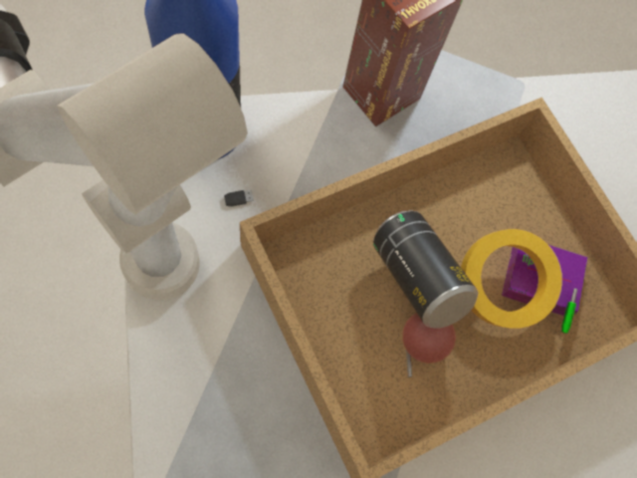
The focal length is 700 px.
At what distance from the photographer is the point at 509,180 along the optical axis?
2.921 ft

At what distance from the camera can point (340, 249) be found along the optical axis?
2.751ft

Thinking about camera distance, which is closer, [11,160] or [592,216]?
[11,160]

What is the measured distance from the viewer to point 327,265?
2.724 ft

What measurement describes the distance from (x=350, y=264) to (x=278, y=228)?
99mm

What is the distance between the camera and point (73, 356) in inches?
66.61

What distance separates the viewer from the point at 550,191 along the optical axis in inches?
35.06

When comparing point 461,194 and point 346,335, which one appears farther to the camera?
point 461,194

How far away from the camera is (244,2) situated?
2.083m

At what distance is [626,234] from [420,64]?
306mm

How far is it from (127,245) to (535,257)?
0.453m

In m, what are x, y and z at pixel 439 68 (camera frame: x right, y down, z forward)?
(0.162, -0.229, 0.942)

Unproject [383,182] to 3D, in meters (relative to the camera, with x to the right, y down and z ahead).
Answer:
(0.077, -0.067, 0.832)

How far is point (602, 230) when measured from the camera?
0.828 m

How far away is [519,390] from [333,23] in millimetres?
1585

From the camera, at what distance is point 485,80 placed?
94.2cm

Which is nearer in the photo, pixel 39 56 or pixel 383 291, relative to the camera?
pixel 383 291
